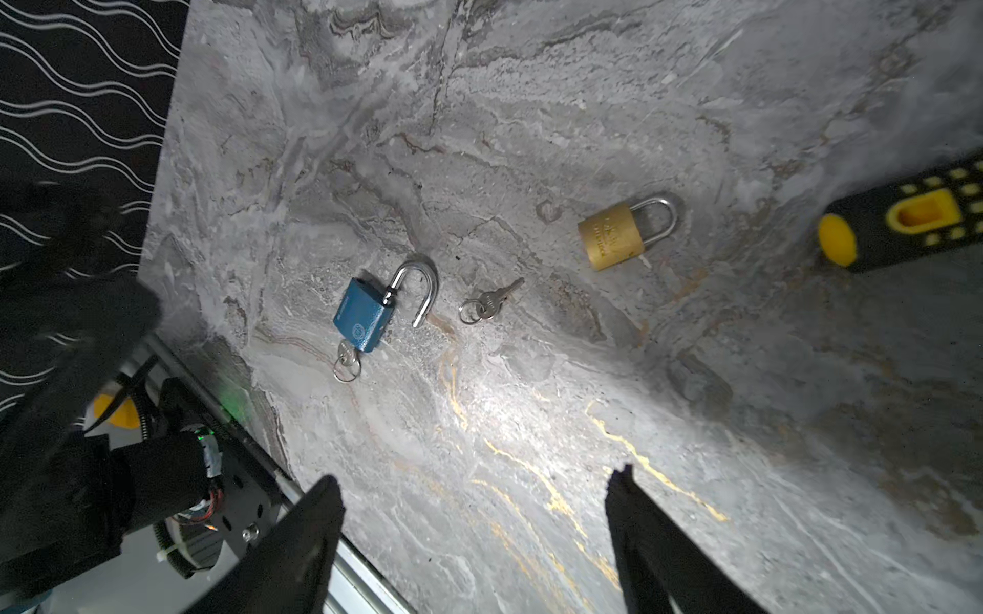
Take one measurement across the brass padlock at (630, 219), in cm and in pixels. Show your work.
Physical size ≈ 2.3 cm
Edges: (623, 202), (643, 250)
Size in pixels = √((643 − 623)² + (250 − 202)²) = 52 px
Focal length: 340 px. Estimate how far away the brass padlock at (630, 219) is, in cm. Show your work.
Distance from the camera = focal length × physical size / size in pixels = 340 × 2.3 / 52 = 15.0 cm
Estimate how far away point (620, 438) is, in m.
0.168
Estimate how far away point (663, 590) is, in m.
0.072
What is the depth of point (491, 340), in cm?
20.1
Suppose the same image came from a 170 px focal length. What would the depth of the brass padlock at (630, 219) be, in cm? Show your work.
Distance from the camera = focal length × physical size / size in pixels = 170 × 2.3 / 52 = 7.5 cm
